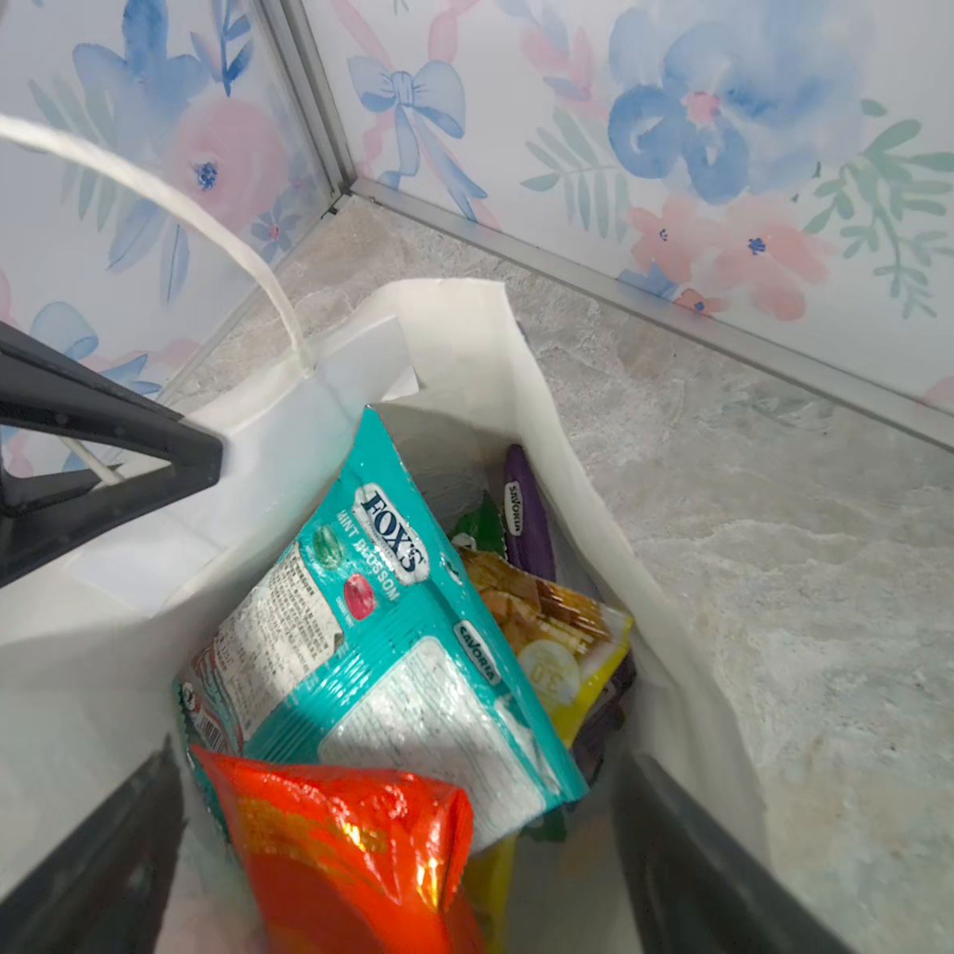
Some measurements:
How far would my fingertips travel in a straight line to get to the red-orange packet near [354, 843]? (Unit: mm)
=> Around 79 millimetres.
